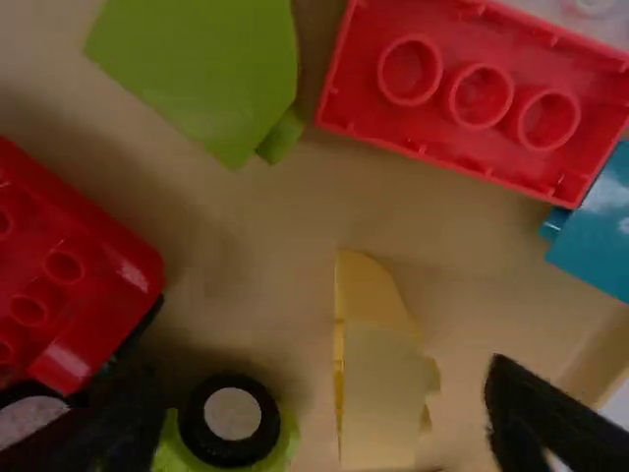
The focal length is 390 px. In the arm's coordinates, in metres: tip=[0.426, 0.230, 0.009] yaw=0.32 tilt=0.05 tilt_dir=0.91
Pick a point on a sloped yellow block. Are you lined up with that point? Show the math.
Sloped yellow block: pixel (378, 394)
Where the gripper would land: (320, 315)
Error right in the picture: about 0.013 m
Error up in the picture: about -0.001 m
Picture right, in the arm's axes = (cos(yaw), sin(yaw)) = (cos(0.32), sin(0.32)) = (0.949, 0.315)
Picture up, in the arm's axes = (-sin(yaw), cos(yaw)) = (-0.315, 0.949)
Move = error right * picture right + error up * picture up = 0.013 * (0.949, 0.315) + (-0.001) * (-0.315, 0.949) = (0.013, 0.003) m
New position = tip + move = (0.426, 0.230) + (0.013, 0.003) = (0.439, 0.233) m
Length of the move = sqrt(0.013^2 + 0.003^2) = 0.013 m
Lined up (within 0.02 m)? 0.013 < 0.02, so yes
